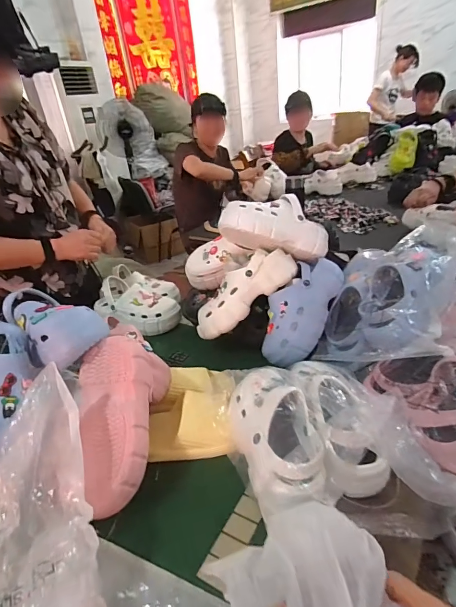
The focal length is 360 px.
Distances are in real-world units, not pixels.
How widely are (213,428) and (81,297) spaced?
0.698 m

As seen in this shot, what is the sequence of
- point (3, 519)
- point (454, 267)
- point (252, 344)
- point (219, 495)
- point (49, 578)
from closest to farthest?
point (49, 578) → point (3, 519) → point (219, 495) → point (454, 267) → point (252, 344)

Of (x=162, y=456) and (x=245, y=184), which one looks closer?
(x=162, y=456)

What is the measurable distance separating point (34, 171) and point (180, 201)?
1122mm

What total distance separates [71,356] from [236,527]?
340 mm

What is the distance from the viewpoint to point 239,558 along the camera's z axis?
0.399 meters

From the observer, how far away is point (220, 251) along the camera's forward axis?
0.905m

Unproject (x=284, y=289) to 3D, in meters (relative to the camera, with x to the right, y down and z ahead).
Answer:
(0.124, -0.031, 0.787)

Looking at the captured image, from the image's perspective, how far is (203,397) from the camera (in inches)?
24.94

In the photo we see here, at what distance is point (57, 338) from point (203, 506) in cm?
34.3

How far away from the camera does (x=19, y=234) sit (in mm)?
918

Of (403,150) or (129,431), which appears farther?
(403,150)

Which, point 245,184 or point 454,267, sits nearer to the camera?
point 454,267

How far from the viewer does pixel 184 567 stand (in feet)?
1.647

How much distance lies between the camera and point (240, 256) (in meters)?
0.866

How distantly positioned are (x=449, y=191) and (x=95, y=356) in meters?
1.411

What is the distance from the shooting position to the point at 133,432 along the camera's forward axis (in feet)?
1.667

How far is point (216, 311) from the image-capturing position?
32.18 inches

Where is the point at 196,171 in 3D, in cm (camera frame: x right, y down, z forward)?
(-15.4, -63.7, 171.9)

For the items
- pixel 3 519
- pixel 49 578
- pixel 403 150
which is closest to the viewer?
pixel 49 578

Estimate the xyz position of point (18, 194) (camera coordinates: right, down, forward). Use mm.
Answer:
(-527, -273, 897)

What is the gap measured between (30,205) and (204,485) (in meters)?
0.809

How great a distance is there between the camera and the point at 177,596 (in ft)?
1.358
